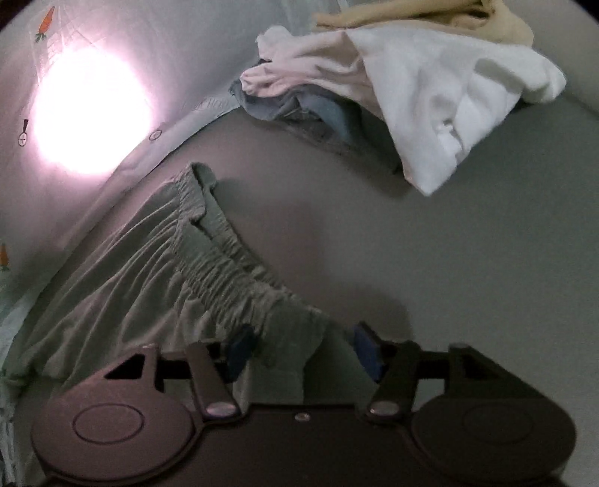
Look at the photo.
How far into the scene is the bright glare located at (x=90, y=112), counting from the camera? (in cm) The camera is 31.7 cm from the bright glare located at (x=90, y=112).
Say the depth of the white garment located at (x=431, y=105). (in cm) It's 12.4 cm away.
From the camera, how far is the pale sheet located at (x=187, y=49)? (in cm) The depth is 34.4 cm.
Tell me the distance from the viewpoint to the spot at pixel (x=346, y=366). (in cm) 14.8 cm.
Is the spot at pixel (x=496, y=339) in front of the spot at pixel (x=106, y=110), as seen from the camera? Yes or no? yes
Find the distance between the spot at pixel (x=401, y=304) and the camera. (in cm) 16.0 cm, roughly.
What's the depth of the spot at pixel (x=249, y=43) in this frame? (in cm) Approximately 39.3 cm.
